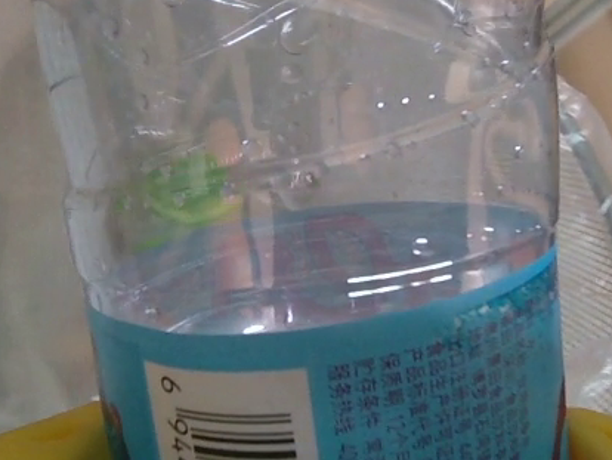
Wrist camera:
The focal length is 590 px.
Q1. Is it the surface at 565,265 or the surface at 80,454 that's closer to the camera?
A1. The surface at 80,454 is closer.

Q2. Of the two, the surface at 574,323 and the surface at 21,256, which is closest to the camera?
A2. The surface at 574,323, I think.

Q3. Can you tell me whether the surface at 587,83 or the bag-lined bin at 602,262 is closer to the camera?
A3. The bag-lined bin at 602,262 is closest.

Q4. Guess how far the surface at 31,457 is from the lens.
A4. Its depth is about 74 millimeters.

Q5. Estimate the camera's range to the surface at 580,17.
A5. Looks like 706 millimeters.

Q6. What's the as-the-crow-flies distance from the surface at 565,265 to the bag-lined bin at 602,262?
A6. My estimate is 16 millimeters.

